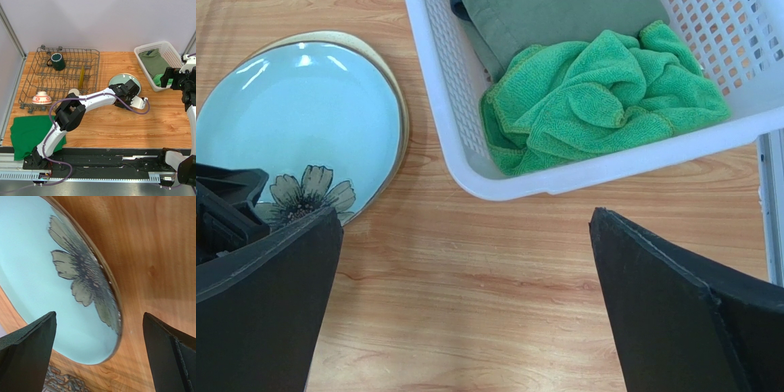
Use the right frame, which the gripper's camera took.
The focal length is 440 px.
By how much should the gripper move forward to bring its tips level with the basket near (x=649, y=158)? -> roughly 10.5 cm
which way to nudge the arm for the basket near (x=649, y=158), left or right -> right
